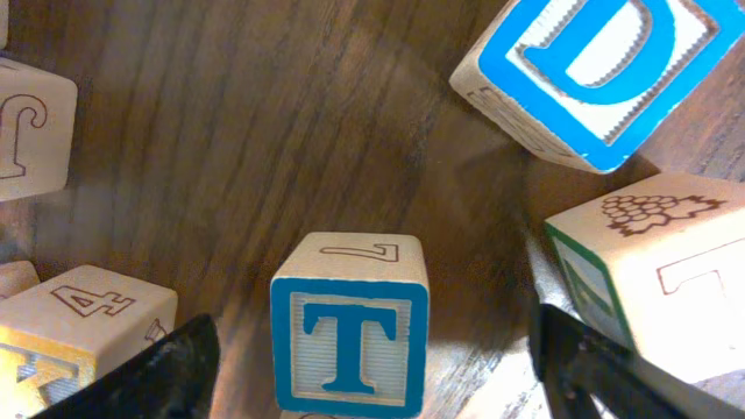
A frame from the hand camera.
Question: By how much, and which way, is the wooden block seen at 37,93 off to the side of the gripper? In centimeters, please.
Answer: 7.7 centimeters to the left.

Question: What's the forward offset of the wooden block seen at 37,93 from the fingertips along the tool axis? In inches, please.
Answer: 0.7 inches.

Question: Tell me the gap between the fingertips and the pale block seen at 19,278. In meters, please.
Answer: 0.099 meters.

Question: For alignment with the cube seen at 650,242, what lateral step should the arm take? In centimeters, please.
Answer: 4.8 centimeters to the right.

